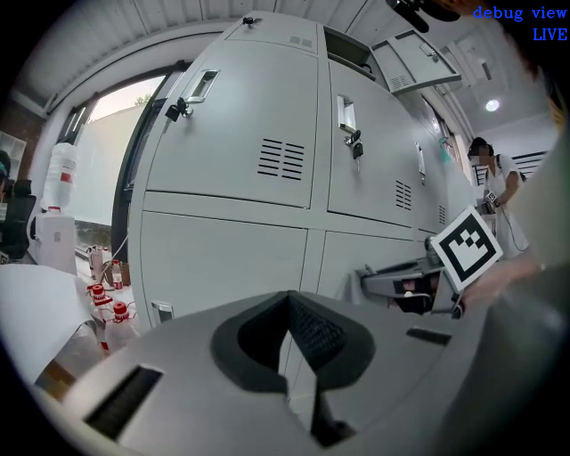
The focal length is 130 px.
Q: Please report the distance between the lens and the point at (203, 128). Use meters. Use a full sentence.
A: The distance from the camera to the point at (203, 128) is 0.165 m.
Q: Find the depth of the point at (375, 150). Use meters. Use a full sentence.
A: The z-distance from the camera to the point at (375, 150) is 0.233 m.
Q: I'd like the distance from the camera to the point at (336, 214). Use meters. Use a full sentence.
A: The camera's distance to the point at (336, 214) comes out to 0.211 m.
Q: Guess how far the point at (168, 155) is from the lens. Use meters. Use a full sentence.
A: The picture puts the point at (168, 155) at a depth of 0.156 m.
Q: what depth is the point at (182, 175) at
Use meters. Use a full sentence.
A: From the lens, the point at (182, 175) is about 0.162 m away.
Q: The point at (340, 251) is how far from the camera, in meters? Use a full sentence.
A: The camera's distance to the point at (340, 251) comes out to 0.214 m.
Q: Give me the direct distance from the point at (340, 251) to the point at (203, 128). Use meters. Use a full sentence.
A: The point at (340, 251) and the point at (203, 128) are 0.303 m apart.
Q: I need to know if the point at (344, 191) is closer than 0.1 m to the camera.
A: Nope.
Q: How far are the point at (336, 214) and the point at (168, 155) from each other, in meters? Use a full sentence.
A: A string stretched from the point at (336, 214) to the point at (168, 155) would measure 0.287 m.
